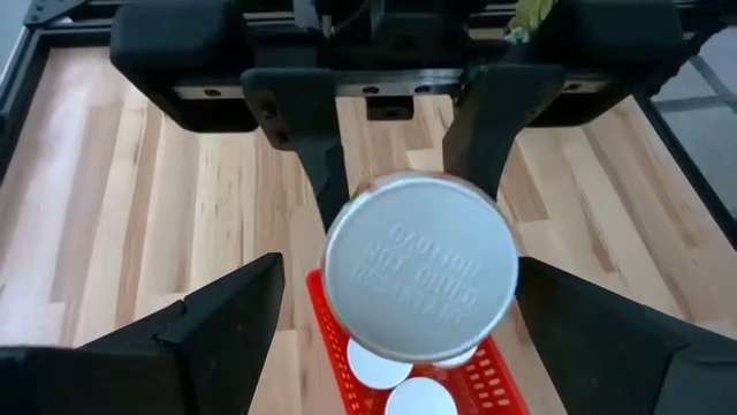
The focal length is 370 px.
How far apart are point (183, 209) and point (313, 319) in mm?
171

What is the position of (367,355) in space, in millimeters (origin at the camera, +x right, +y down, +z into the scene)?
(-2, 95, 245)

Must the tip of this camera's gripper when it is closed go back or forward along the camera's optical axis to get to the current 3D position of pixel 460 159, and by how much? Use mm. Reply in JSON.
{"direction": "forward", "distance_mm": 25}

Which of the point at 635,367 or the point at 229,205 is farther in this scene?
the point at 229,205

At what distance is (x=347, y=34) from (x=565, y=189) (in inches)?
14.10

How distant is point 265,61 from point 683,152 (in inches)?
20.51

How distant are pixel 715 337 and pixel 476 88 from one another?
0.295 ft

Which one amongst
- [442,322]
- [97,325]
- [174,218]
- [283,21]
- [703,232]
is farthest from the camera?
[283,21]

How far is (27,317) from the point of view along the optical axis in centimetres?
30.7

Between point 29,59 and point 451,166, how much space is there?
1.772 feet

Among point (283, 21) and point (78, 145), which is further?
point (283, 21)

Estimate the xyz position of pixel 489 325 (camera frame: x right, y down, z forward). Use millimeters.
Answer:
(28, 27, 88)

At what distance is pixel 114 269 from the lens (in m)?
0.332

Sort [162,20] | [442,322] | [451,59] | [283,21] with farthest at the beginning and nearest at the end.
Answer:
[283,21], [451,59], [162,20], [442,322]

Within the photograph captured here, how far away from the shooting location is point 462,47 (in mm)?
133

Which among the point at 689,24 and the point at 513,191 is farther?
the point at 689,24

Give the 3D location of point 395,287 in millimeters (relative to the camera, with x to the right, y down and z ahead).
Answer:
(6, 18, 87)

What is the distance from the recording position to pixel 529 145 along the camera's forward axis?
43.4 centimetres

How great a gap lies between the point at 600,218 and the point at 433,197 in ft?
1.259

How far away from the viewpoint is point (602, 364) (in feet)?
0.240

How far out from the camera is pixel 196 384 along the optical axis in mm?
62

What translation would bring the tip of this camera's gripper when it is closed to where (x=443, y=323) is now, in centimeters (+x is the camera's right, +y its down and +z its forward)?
(0.7, 0.7, -2.2)

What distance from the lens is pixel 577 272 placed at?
35.9 cm

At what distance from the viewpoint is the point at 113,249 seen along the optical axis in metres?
0.340

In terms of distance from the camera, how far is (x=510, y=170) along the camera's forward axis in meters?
0.415

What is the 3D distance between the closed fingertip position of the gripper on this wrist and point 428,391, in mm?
161

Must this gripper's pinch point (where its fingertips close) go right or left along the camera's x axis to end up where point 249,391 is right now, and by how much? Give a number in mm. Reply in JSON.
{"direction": "left", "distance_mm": 38}
